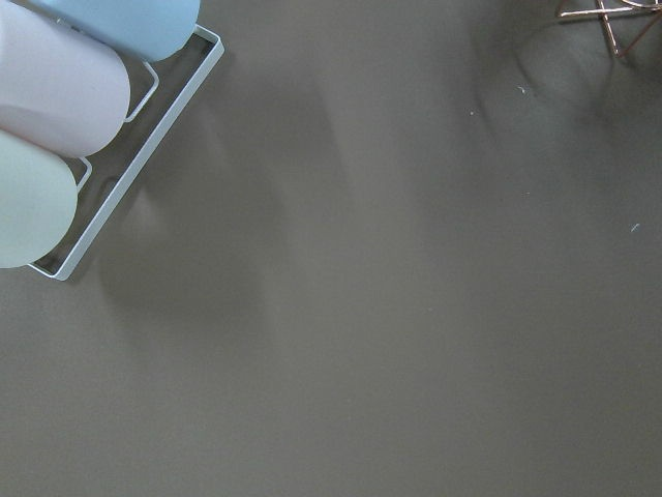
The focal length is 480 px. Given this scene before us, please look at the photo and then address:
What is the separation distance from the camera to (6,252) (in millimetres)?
254

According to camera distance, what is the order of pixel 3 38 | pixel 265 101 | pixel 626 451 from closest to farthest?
pixel 3 38 → pixel 626 451 → pixel 265 101

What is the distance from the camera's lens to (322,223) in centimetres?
36.0

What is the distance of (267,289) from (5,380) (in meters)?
0.193

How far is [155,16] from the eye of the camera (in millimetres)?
280

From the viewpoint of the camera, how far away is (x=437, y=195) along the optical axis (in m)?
0.364

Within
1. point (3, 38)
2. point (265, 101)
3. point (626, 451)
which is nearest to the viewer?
point (3, 38)

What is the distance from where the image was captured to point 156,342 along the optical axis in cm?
34.1

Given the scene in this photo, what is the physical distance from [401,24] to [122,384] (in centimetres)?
35.3

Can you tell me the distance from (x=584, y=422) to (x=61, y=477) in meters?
0.355

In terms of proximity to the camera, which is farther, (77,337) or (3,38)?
(77,337)

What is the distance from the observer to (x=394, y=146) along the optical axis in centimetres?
37.4

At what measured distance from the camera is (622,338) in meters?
0.338

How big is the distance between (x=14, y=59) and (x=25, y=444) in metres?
0.250

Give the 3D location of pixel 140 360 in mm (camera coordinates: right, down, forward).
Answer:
(-135, 77, 338)

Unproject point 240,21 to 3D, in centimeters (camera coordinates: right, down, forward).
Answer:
(-7.6, -19.2, 40.2)

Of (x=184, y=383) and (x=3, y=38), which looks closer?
(x=3, y=38)

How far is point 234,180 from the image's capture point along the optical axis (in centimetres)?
36.9

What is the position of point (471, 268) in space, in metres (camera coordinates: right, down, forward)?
(0.102, 0.013, 0.351)

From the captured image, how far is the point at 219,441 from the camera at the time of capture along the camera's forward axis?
326 millimetres

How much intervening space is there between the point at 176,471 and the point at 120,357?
87mm

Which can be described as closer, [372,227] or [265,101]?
[372,227]

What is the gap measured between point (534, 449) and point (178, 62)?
1.289ft
